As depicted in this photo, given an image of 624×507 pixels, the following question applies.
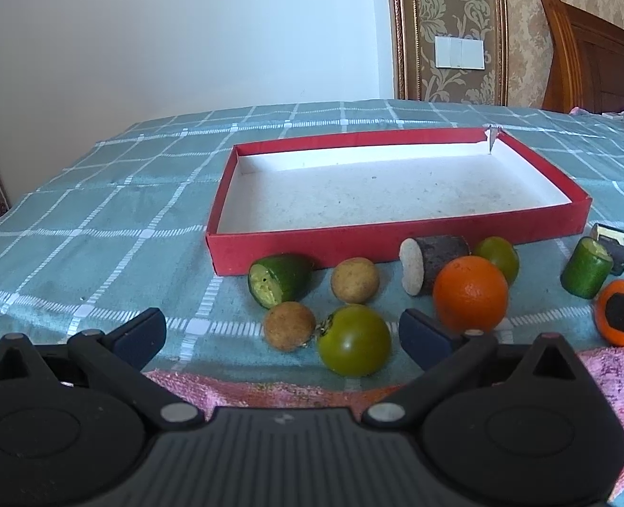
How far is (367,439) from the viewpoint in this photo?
5.6cm

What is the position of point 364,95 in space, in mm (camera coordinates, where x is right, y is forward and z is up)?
(153, 918, 441)

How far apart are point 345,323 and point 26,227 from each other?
39.0cm

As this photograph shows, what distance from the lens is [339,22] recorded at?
789 mm

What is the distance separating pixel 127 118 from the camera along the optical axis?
813 millimetres

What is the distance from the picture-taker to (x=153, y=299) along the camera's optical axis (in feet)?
0.720

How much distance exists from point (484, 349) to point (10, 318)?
11.86 inches

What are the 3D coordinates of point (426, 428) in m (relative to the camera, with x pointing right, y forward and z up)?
(0.022, 0.057, -0.032)

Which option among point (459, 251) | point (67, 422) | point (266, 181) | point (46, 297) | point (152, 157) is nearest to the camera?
point (67, 422)

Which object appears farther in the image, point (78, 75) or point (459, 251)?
point (78, 75)

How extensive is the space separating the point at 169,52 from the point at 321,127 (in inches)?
21.35

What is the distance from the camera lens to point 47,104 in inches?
28.36

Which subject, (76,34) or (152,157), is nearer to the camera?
(152,157)

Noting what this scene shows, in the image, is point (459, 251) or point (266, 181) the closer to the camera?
point (459, 251)

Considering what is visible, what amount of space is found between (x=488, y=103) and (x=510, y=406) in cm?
110.2

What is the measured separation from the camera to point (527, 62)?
2.997 feet

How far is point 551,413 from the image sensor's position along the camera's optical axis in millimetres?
55

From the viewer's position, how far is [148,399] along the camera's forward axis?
6.4 cm

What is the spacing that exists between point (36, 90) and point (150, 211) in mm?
810

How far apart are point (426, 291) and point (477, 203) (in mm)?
146

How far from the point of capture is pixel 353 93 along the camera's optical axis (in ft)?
2.980

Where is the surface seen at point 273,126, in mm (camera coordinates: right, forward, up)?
(-61, 543, 205)

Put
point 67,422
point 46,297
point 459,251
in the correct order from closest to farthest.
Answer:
point 67,422, point 459,251, point 46,297
